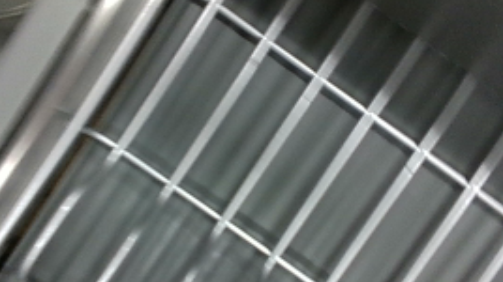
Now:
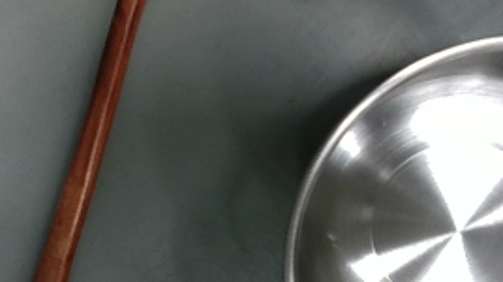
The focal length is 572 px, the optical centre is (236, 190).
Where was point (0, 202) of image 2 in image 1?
out of view
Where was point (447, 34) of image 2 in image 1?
out of view
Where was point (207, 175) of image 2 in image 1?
out of view
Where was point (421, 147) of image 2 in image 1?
out of view
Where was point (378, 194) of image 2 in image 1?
out of view
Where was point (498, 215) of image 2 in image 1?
out of view
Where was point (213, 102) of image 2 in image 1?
out of view
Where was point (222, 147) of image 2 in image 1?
out of view
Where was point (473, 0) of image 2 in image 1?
out of view
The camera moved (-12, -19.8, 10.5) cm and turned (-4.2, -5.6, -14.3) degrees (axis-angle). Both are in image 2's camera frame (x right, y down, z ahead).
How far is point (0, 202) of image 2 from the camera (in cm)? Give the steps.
Match in image 1: out of view, so can't triangulate
Depth ≈ 21.8 cm
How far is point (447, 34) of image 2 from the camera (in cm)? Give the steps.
Match in image 1: out of view, so can't triangulate
Depth ≈ 19.6 cm
